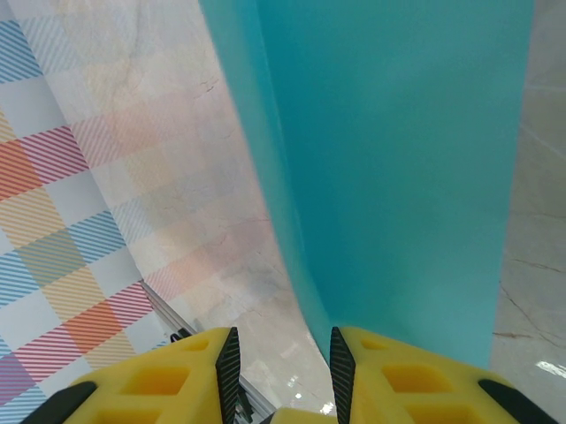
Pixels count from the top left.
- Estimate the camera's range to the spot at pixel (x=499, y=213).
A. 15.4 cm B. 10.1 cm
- B. 10.1 cm
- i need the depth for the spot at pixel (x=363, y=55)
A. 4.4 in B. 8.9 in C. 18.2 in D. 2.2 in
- A. 4.4 in
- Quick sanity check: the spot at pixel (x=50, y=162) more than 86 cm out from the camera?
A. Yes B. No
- B. No
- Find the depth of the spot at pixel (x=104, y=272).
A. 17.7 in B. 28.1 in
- B. 28.1 in
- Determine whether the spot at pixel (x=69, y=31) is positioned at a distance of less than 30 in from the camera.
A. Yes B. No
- A. Yes
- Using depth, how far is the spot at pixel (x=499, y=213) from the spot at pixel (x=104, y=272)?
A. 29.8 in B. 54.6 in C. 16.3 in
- A. 29.8 in
